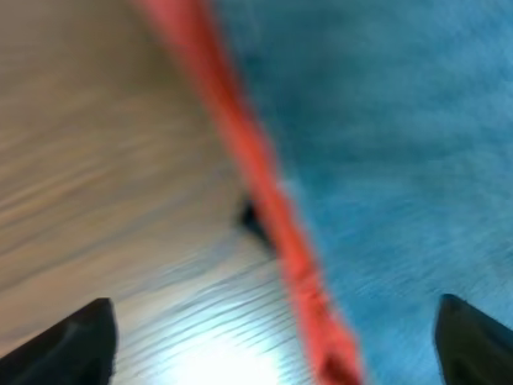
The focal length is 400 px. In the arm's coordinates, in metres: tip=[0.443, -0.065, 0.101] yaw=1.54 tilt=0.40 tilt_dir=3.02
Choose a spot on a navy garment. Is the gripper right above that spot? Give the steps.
Navy garment: pixel (458, 82)
Going straight down, the gripper lands at: (265, 246)
Error right in the image ≈ 0.078 m
Error up in the image ≈ 0.075 m
Image right, in the arm's axes = (cos(yaw), sin(yaw)) = (cos(1.54), sin(1.54)) = (0.031, 1.000)
Image up, in the arm's axes = (-sin(yaw), cos(yaw)) = (-1.000, 0.031)
Move = error right × image right + error up × image up = 0.078 × (0.031, 1.000) + 0.075 × (-1.000, 0.031) = (-0.073, 0.080) m
Target = tip + move = (0.443, -0.065) + (-0.073, 0.080) = (0.370, 0.015) m
Length of the move = √((-0.073)² + 0.080²) = 0.108 m
Lined up (within 0.02 m)? 0.108 ≥ 0.02, so no
